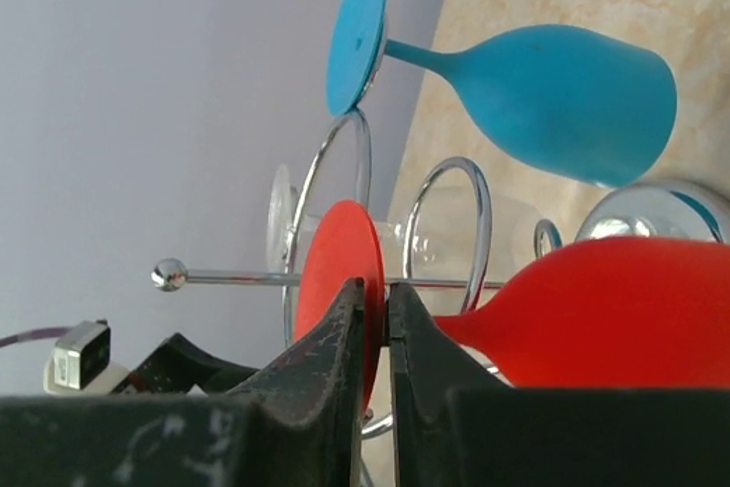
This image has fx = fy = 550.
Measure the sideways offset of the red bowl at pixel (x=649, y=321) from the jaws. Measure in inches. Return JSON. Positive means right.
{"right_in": 3.0}
